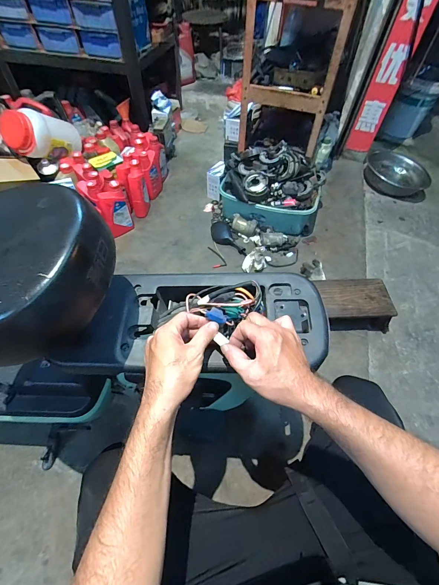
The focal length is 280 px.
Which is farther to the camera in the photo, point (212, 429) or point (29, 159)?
point (29, 159)

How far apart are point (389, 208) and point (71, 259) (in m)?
1.769

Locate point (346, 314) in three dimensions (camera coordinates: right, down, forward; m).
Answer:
(0.446, 0.076, 0.985)

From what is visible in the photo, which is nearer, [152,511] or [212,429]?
[152,511]

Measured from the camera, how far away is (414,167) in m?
1.754

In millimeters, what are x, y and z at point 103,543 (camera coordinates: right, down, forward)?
(-107, 230, 256)

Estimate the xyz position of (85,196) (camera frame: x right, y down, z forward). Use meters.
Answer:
(-0.559, -0.404, 1.173)

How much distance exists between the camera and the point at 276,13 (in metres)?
1.602

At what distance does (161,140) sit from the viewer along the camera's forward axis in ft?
5.107

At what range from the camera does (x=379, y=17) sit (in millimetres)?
1325

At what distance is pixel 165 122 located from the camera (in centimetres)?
159.8

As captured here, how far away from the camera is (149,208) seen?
143.9cm

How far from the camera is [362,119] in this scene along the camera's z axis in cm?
168.8

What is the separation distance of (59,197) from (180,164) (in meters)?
1.589

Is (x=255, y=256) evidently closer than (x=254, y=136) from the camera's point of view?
Yes

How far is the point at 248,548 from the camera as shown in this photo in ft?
1.404

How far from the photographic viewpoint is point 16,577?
0.646 metres

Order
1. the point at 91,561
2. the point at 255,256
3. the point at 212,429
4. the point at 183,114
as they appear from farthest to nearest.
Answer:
the point at 183,114
the point at 255,256
the point at 212,429
the point at 91,561

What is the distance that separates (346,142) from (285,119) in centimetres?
41.6

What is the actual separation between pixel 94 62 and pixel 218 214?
94.1cm

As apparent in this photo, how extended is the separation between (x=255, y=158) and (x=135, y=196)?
0.580m

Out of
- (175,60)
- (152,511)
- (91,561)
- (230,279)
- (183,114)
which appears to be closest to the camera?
(91,561)

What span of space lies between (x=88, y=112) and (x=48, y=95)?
0.866 ft
